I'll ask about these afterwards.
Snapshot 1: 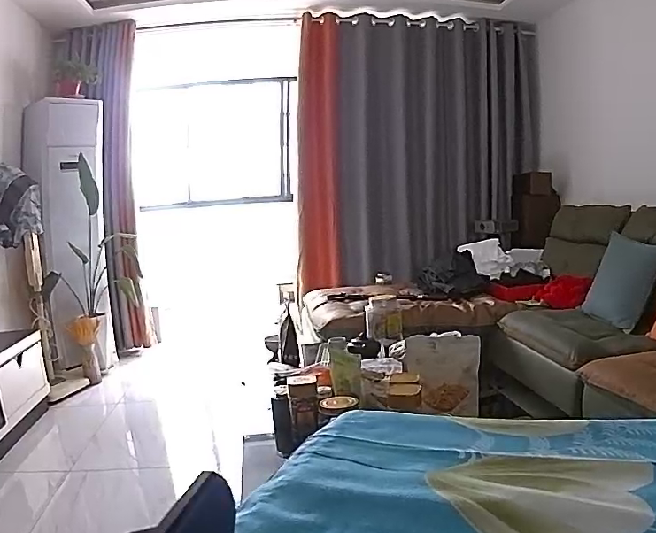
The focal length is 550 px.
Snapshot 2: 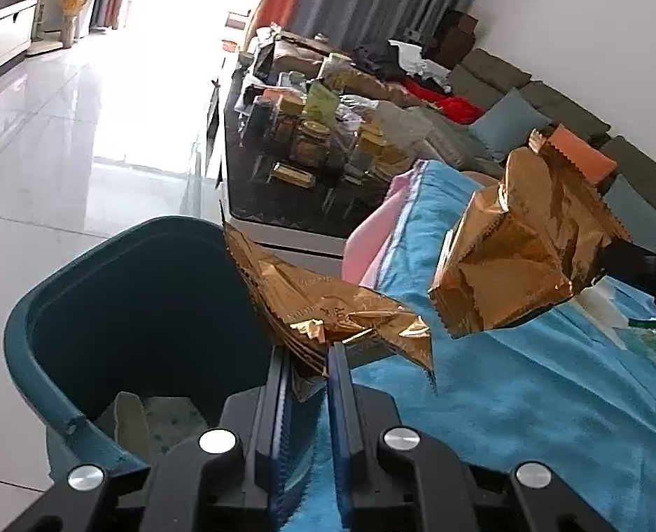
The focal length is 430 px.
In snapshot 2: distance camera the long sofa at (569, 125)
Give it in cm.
approximately 192 cm

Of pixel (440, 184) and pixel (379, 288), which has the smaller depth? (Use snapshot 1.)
pixel (379, 288)

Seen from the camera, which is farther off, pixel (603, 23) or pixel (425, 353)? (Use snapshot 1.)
pixel (603, 23)

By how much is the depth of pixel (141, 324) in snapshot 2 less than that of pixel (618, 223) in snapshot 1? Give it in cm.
205 cm

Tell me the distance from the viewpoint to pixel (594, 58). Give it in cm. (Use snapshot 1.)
approximately 282 cm

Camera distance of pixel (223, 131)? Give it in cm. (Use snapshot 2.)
approximately 113 cm

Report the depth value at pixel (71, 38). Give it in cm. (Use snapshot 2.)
approximately 214 cm

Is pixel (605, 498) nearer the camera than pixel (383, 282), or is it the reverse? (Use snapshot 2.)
pixel (605, 498)

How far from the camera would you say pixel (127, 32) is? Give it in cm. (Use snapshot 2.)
approximately 276 cm

